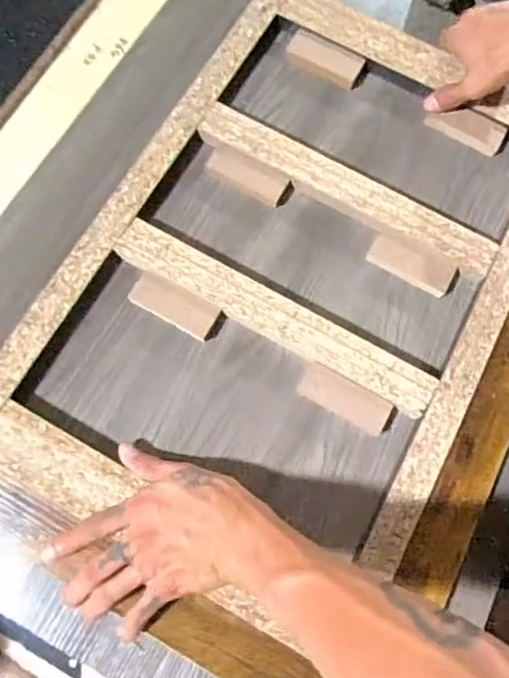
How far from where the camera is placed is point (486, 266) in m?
0.523

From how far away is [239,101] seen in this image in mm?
572

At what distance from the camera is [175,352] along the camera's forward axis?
0.518m

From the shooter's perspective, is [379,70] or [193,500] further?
[379,70]

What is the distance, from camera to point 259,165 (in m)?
0.542

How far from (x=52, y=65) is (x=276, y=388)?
0.412 metres

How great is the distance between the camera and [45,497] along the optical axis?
0.461m

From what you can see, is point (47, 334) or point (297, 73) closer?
point (47, 334)

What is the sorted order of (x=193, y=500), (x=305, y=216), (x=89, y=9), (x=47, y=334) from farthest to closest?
(x=89, y=9) > (x=305, y=216) > (x=47, y=334) > (x=193, y=500)

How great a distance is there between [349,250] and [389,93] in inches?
7.37

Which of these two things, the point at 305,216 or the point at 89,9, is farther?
the point at 89,9

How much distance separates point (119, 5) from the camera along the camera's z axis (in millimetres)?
609

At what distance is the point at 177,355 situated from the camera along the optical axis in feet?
1.696

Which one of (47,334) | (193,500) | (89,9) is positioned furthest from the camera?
(89,9)

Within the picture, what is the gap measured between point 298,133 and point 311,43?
102 mm

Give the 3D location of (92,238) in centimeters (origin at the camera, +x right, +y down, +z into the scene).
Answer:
(-14.7, -9.2, 51.0)

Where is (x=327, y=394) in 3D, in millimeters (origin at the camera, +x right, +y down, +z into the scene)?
(64, 48, 500)

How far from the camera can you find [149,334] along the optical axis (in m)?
0.521

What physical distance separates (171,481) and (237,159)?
12.06 inches

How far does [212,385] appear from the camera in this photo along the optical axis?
1.678 feet

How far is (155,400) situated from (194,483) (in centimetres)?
9.4

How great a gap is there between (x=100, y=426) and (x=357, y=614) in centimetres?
26.9

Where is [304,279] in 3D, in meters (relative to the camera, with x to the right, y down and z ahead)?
(0.048, -0.058, 0.543)
